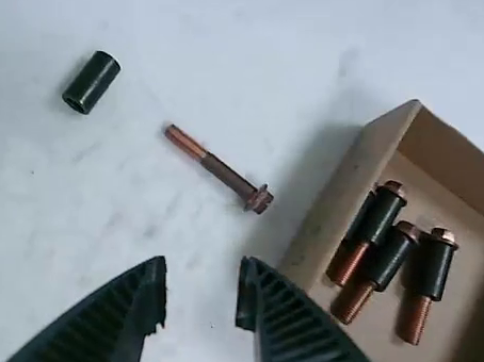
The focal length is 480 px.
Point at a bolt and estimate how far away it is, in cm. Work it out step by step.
Pixel: (215, 169)
Endpoints: (167, 139), (268, 205)
Apparent size = √((268 − 167)² + (205 − 139)²) = 121 px
True size ≈ 7.2 cm
Depth = focal length × true size / apparent size = 480 × 7.2 / 121 = 28.6 cm
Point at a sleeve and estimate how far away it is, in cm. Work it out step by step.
Pixel: (90, 81)
Endpoints: (72, 108), (111, 56)
Apparent size = √((111 − 72)² + (108 − 56)²) = 65 px
True size ≈ 3.7 cm
Depth = focal length × true size / apparent size = 480 × 3.7 / 65 = 27.3 cm
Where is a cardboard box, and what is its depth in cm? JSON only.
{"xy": [354, 188], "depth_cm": 26.5}
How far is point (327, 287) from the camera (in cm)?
29.5
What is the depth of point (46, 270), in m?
0.262
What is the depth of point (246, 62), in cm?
30.8
